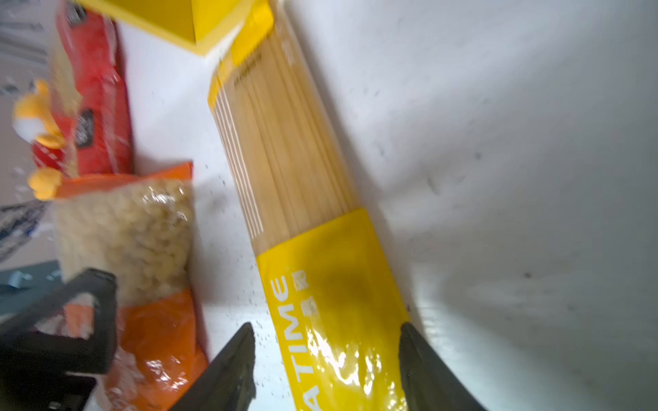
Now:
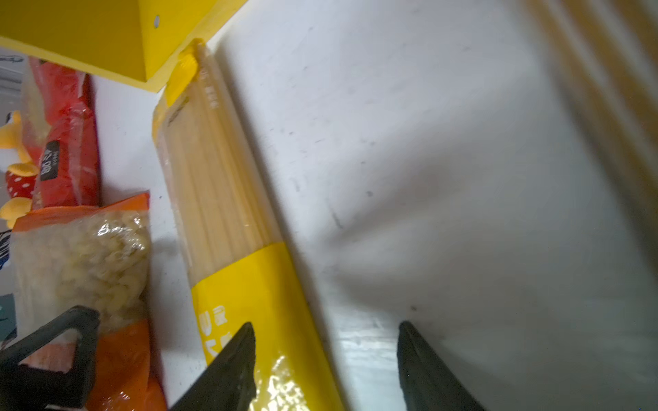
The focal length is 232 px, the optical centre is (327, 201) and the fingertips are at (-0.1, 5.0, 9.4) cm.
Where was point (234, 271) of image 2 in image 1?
[315, 236]
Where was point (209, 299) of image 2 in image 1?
[285, 264]
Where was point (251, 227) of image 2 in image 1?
[333, 192]
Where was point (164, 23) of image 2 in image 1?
out of view
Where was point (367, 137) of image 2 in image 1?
[478, 95]
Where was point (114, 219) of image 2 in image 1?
[159, 187]
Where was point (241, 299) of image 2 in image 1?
[325, 264]
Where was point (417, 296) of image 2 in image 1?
[529, 262]
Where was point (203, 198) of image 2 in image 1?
[277, 163]
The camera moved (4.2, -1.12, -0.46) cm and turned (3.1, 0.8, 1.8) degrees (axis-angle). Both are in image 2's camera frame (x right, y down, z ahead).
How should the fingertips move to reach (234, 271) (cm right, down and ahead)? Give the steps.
Same point in image 1: (315, 236)
Lens distortion: small
Without the rotation = (315, 236) rotated by (-3.1, -0.8, -1.8) degrees = (313, 249)
Disparity in x = 313 − 234 = 79 px
Pixels from centre = 313 − 327 = -14 px
Depth = (focal length × move right − pixels from centre × move ahead) ÷ disparity = (232 × 4.2 − (-14) × (-0.46)) ÷ 79 = (974.4 − 6.44) ÷ 79 = 967.96 ÷ 79 = 12.3 cm
Right of the camera ≈ -4.9 cm
Down from the camera ≈ 3.4 cm
Offset = (right, down, depth) − fingertips = (-4.9, 3.4, 12.3) − (-0.1, 5.0, 9.4) = (-4.8, -1.6, 2.9) cm
Between the fingers? no
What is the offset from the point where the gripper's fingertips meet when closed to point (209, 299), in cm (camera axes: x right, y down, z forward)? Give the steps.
Same point in image 1: (285, 264)
Lens distortion: small
Without the rotation = (285, 264) rotated by (-3.1, -0.8, -1.8) degrees = (283, 279)
Disparity in x = 283 − 209 = 74 px
Pixels from centre = 283 − 327 = -44 px
Depth = (focal length × move right − pixels from centre × move ahead) ÷ disparity = (232 × 4.2 − (-44) × (-0.46)) ÷ 74 = (974.4 − 20.24) ÷ 74 = 954.16 ÷ 74 = 12.9 cm
Right of the camera ≈ -6.6 cm
Down from the camera ≈ 5.1 cm
Offset = (right, down, depth) − fingertips = (-6.6, 5.1, 12.9) − (-0.1, 5.0, 9.4) = (-6.5, 0.1, 3.5) cm
Between the fingers? no
